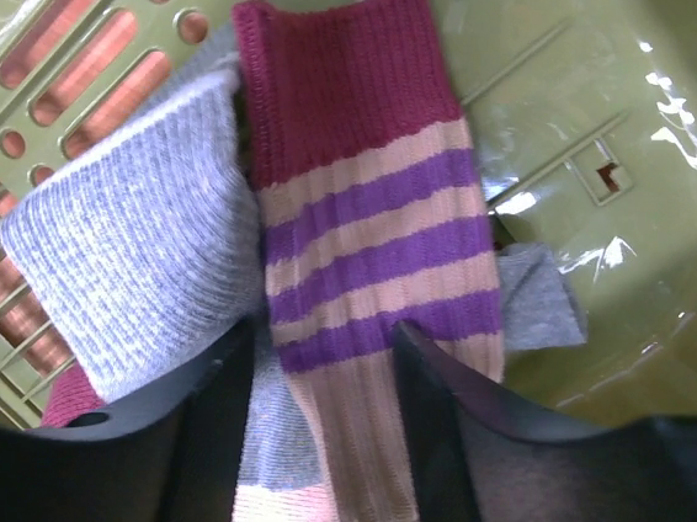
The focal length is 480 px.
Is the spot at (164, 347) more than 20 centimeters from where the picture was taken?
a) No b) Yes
a

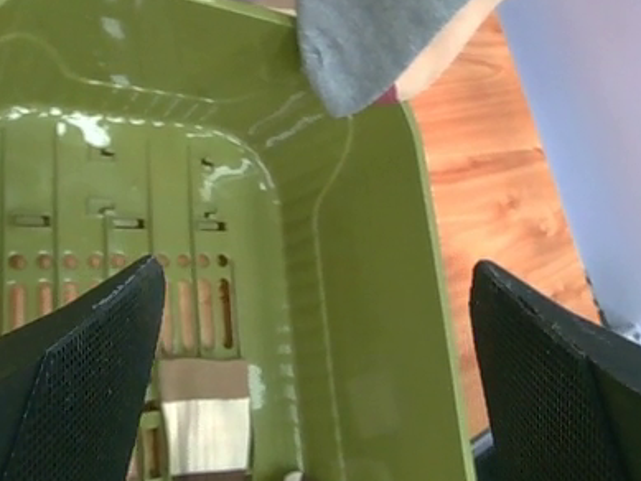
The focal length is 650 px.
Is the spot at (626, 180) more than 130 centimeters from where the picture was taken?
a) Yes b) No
b

